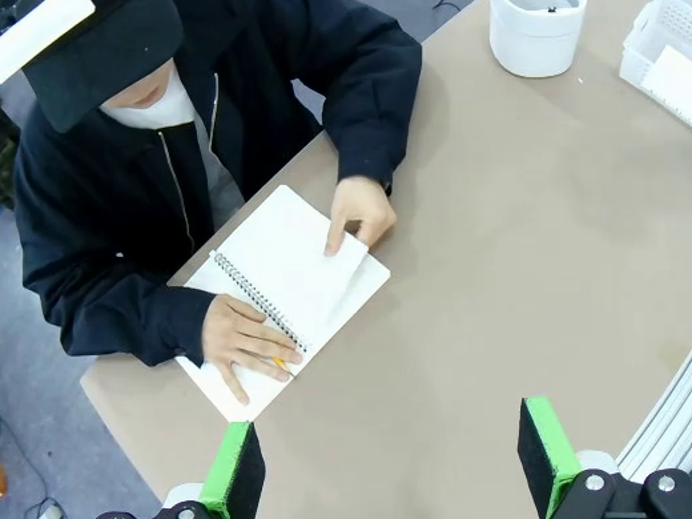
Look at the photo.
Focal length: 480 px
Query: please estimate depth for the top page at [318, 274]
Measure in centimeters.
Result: 62.6 centimeters
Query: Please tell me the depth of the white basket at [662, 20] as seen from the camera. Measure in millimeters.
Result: 653 millimeters
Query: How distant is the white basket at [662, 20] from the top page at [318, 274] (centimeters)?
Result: 74.9 centimeters
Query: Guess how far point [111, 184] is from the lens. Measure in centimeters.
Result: 60.3 centimeters
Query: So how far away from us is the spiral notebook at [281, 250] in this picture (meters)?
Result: 0.647 meters
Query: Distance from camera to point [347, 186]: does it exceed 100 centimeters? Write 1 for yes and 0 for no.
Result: 0
